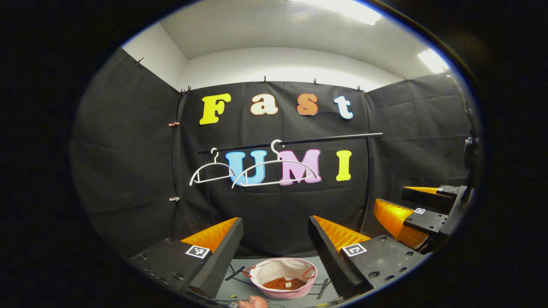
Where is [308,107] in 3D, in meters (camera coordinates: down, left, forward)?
(-0.501, -0.304, 1.122)

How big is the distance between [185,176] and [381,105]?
1979 mm

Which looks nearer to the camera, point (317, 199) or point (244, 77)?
point (317, 199)

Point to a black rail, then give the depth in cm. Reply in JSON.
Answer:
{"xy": [299, 141], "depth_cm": 52.6}

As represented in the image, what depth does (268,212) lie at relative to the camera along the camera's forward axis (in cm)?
100.9

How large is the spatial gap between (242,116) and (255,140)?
26.3 cm

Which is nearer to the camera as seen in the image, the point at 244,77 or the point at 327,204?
the point at 327,204

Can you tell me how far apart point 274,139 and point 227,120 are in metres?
0.444

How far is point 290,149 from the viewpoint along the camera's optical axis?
107.4 cm

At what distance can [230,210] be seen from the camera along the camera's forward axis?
3.285 feet

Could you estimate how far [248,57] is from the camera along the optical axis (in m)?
1.206

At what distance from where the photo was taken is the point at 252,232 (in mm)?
994

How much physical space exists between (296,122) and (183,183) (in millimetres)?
1159

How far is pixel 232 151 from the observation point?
1060 millimetres

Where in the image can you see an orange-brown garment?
(282, 283)

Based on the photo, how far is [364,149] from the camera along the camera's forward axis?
106.3 centimetres

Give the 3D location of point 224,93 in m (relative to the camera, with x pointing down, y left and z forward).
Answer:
(-0.671, 0.466, 1.104)

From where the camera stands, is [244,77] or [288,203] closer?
[288,203]

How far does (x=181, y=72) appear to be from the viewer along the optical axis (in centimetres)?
117.0
